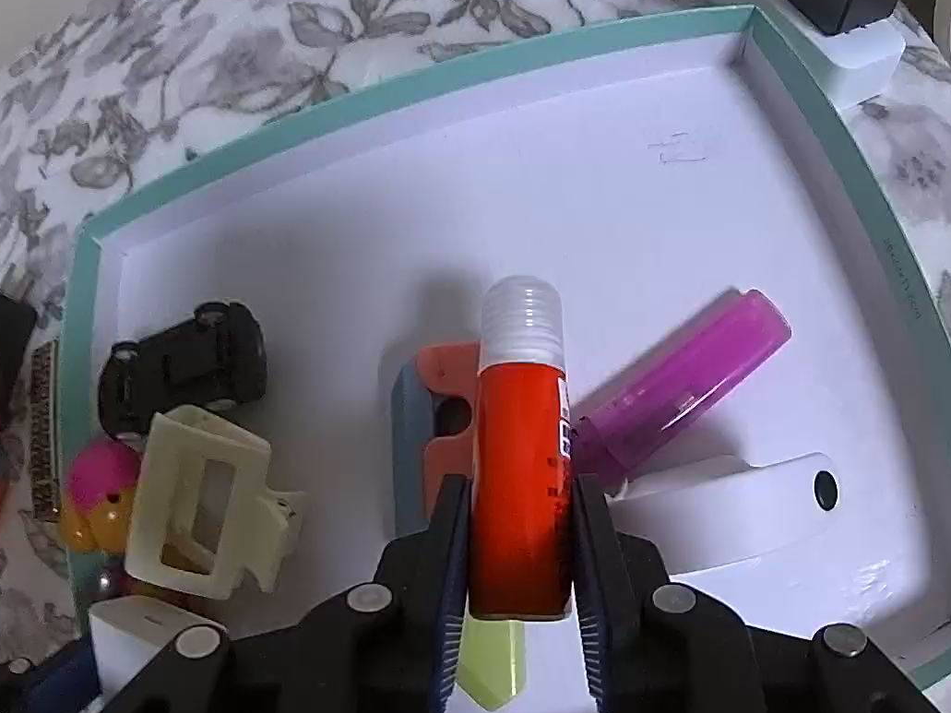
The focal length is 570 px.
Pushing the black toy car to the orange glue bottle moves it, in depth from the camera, closer
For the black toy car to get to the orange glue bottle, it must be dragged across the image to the right.
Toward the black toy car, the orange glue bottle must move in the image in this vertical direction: up.
